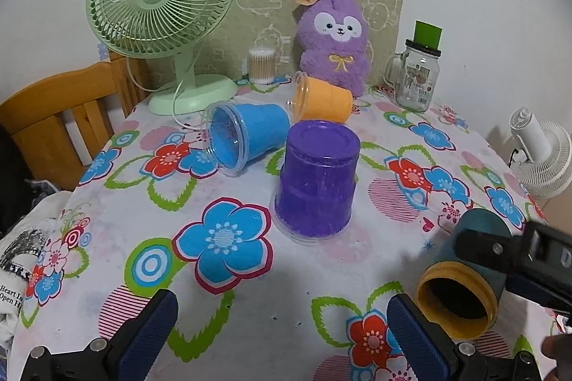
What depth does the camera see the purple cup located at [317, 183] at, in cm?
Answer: 17.1 centimeters.
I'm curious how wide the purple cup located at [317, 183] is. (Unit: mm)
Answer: 59 millimeters.
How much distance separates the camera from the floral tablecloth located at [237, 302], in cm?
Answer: 17.3 centimeters.
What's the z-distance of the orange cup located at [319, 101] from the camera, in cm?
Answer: 30.6 centimeters.
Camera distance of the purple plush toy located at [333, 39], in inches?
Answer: 14.3 inches.
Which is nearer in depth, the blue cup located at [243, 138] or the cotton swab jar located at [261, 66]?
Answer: The blue cup.
